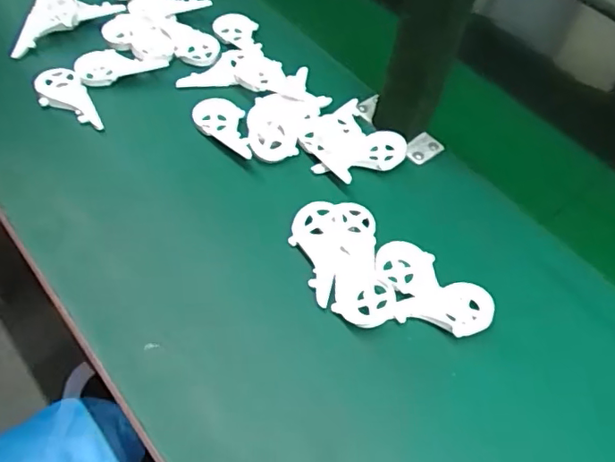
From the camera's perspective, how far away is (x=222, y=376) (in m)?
0.404

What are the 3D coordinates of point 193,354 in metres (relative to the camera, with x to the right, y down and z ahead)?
(-0.087, 0.094, 0.409)

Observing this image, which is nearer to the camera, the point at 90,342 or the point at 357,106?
the point at 90,342

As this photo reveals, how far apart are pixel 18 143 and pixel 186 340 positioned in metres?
0.260

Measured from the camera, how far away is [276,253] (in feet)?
1.525

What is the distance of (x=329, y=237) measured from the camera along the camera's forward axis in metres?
0.463

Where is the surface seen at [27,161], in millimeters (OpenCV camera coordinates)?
(-258, -64, 492)

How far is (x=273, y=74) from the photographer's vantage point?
570 mm

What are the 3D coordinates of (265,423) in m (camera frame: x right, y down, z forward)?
(-0.031, 0.140, 0.391)

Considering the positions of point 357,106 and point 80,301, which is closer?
point 80,301

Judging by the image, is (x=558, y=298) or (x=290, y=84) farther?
(x=290, y=84)

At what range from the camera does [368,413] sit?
15.84 inches

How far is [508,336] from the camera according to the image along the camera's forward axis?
17.28 inches

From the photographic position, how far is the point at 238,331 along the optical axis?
16.66 inches

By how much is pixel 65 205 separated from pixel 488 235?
14.82 inches

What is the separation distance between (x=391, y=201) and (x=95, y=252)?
0.884 ft

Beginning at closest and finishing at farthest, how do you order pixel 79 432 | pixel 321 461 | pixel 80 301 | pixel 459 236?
pixel 321 461 < pixel 80 301 < pixel 459 236 < pixel 79 432

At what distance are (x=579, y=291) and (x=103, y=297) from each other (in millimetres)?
396

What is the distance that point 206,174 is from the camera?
508 mm

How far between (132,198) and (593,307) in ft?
1.363

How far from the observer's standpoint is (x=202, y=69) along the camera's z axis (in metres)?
0.580

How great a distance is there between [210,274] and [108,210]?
0.376 ft

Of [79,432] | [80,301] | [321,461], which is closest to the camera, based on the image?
[321,461]
